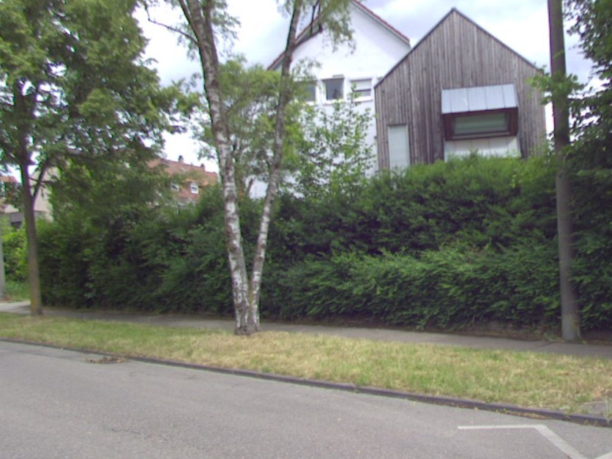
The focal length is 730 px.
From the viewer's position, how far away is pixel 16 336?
1874 cm

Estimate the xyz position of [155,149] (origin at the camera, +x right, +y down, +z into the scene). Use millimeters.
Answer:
(-4592, -2384, 23582)

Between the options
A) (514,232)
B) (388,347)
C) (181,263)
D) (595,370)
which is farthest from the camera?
(181,263)

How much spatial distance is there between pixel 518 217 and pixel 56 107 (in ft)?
48.0

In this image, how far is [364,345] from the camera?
11.7 m

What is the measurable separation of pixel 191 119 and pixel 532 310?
13.2 meters

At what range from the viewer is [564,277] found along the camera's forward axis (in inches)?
472

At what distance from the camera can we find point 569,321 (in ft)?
39.0

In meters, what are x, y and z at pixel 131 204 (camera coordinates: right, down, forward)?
(-5.97, -0.80, 26.30)

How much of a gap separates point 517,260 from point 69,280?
1917 cm

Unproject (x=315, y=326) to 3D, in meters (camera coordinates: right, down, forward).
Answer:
(0.25, 2.17, 16.63)

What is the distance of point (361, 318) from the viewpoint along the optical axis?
1619 centimetres

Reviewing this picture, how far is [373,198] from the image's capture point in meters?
16.2

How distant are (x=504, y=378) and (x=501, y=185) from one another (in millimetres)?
6270

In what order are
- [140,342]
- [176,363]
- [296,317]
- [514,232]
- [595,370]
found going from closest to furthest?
[595,370]
[176,363]
[514,232]
[140,342]
[296,317]

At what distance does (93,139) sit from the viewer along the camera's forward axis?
75.7ft

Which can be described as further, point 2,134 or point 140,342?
point 2,134

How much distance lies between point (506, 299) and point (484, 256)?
0.86 meters

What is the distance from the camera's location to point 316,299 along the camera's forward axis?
56.3 feet

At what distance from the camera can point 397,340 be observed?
44.0 feet

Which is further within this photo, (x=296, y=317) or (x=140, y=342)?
(x=296, y=317)

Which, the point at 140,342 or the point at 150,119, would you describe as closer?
the point at 140,342

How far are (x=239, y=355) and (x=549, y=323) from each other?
5422mm
